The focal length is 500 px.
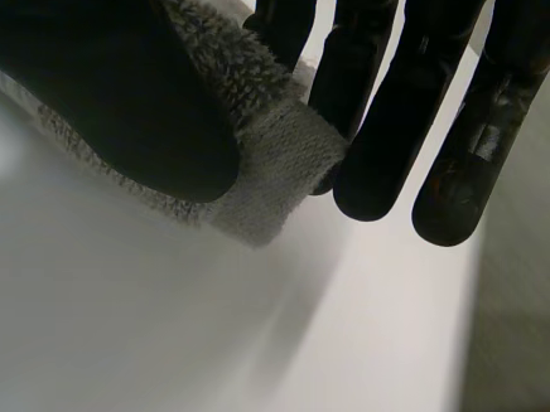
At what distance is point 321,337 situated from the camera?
0.27 metres

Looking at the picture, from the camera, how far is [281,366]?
244 mm

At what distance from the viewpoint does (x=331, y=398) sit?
260 millimetres

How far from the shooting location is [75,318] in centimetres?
18.2

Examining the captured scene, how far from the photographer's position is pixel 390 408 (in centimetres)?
29.2

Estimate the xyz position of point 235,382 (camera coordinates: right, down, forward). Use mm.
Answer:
(-18, 80, 222)

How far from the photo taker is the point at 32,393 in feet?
0.54

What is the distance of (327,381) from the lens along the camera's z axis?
0.26 metres

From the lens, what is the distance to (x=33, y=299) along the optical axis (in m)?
0.17

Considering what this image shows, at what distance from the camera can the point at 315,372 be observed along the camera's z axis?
0.26m

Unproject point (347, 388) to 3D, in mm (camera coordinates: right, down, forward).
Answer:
(41, 102, 271)
